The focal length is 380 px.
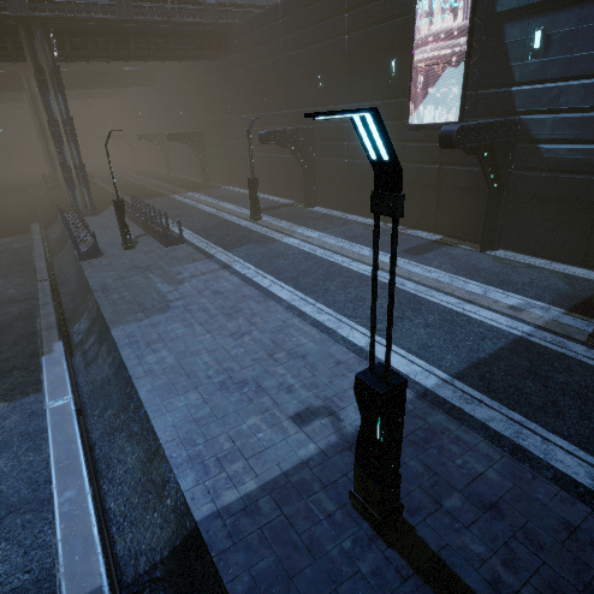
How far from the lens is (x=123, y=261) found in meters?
17.4

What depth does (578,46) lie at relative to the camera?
1242 cm

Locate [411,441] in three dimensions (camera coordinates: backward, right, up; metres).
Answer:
(-7.33, 2.08, -2.65)

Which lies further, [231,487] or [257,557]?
[231,487]

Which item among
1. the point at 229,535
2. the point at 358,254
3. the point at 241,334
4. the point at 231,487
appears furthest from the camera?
the point at 358,254

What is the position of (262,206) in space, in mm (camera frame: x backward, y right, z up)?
(-26573, -2466, 6366)

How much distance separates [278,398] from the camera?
849 cm

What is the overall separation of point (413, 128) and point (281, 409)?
43.9 ft

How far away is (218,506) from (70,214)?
989 inches

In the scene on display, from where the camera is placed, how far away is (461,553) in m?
5.55

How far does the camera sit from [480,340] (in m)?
10.3

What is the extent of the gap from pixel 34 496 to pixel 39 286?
11.2 metres

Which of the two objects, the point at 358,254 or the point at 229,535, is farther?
the point at 358,254

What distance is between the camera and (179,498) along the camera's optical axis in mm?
6559

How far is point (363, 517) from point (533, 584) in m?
2.15

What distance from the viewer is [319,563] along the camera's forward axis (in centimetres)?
543

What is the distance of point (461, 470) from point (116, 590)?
5845 millimetres

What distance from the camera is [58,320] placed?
13078 mm

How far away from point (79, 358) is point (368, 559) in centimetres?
1039

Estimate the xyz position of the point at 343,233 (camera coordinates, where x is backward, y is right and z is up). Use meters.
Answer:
(-19.48, 2.26, 3.20)

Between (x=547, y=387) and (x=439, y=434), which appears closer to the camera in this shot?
(x=439, y=434)

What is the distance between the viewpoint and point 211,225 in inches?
888

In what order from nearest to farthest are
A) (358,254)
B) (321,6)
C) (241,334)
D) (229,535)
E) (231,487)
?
(229,535)
(231,487)
(241,334)
(358,254)
(321,6)
